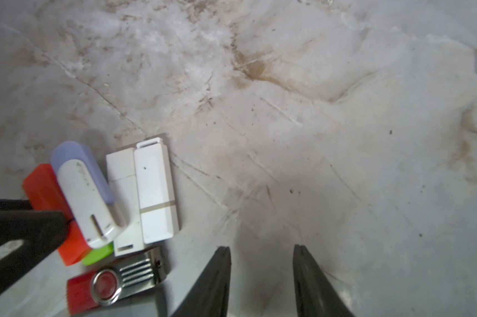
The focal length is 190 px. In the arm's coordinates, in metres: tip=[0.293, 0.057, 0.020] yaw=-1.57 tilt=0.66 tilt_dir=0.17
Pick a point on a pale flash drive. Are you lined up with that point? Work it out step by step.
Pale flash drive: pixel (150, 154)
Spot straight below the gripper: (266, 249)
Error right in the picture ≈ -0.068 m
Error up in the picture ≈ 0.050 m
Picture right, in the arm's axes = (cos(yaw), sin(yaw)) = (cos(-1.57), sin(-1.57)) = (0.001, -1.000)
Picture up, in the arm's axes = (-sin(yaw), cos(yaw)) = (1.000, 0.001)
Move = error right * picture right + error up * picture up = -0.068 * (0.001, -1.000) + 0.050 * (1.000, 0.001) = (0.050, 0.068) m
Goal = tip + move = (0.293, 0.057) + (0.050, 0.068) = (0.343, 0.125) m
Length of the move = sqrt(0.050^2 + 0.068^2) = 0.084 m
Lined up (within 0.02 m)? 0.084 >= 0.02, so no
